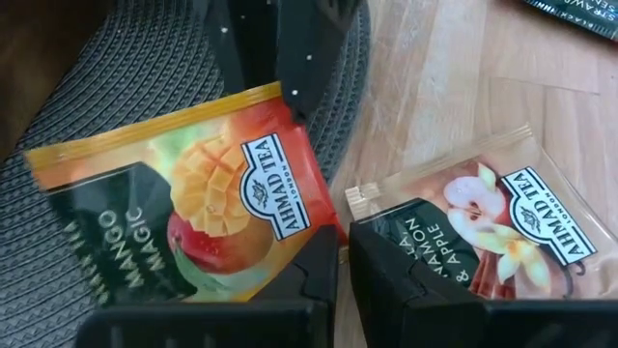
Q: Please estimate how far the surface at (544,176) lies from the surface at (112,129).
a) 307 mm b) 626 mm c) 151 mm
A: c
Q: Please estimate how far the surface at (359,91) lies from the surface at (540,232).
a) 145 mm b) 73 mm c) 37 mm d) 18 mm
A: b
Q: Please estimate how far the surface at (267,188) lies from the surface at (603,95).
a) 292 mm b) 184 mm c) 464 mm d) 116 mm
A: d
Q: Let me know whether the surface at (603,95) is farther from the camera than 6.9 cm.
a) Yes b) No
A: a
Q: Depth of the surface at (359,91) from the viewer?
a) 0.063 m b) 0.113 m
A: b
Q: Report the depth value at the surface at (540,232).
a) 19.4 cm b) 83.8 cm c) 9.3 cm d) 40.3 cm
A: c
